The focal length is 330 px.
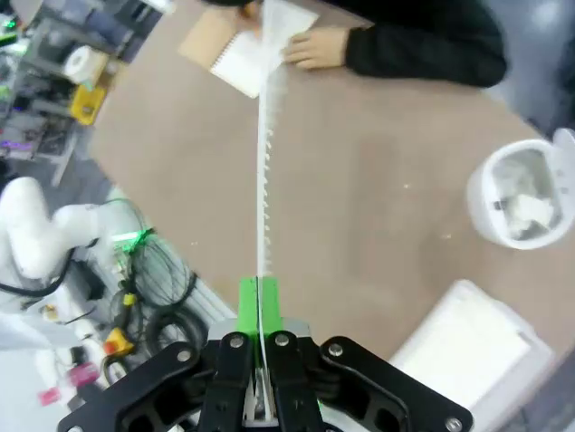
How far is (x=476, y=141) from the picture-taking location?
1.534ft

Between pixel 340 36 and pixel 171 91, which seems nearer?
pixel 340 36

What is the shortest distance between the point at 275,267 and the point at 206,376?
503 mm

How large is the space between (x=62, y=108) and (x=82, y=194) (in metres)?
0.67

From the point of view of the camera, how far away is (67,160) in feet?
7.14

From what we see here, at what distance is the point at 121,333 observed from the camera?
2.894ft

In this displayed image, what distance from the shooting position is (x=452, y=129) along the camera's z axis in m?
0.48

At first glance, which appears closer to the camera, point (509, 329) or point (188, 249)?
point (509, 329)

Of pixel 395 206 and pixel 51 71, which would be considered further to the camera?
pixel 51 71

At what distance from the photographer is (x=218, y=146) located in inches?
25.34

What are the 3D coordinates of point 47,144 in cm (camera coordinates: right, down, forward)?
(-212.2, -64.5, 231.8)

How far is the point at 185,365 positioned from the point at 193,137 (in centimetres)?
63.9

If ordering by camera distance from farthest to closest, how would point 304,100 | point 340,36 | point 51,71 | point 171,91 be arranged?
point 51,71
point 171,91
point 304,100
point 340,36

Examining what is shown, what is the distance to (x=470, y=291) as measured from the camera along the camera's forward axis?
1.489 feet

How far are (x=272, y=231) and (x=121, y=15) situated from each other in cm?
191.1

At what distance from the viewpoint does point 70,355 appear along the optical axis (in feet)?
3.12

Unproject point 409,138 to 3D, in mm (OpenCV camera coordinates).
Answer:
(202, -129, 509)

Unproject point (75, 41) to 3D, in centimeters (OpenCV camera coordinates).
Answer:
(-154.2, -128.4, 180.0)

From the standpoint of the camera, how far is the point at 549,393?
1.04 metres

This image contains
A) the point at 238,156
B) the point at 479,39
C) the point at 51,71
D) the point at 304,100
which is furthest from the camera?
the point at 51,71

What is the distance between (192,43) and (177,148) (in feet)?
0.86

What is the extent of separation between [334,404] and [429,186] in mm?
466

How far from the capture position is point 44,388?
994mm
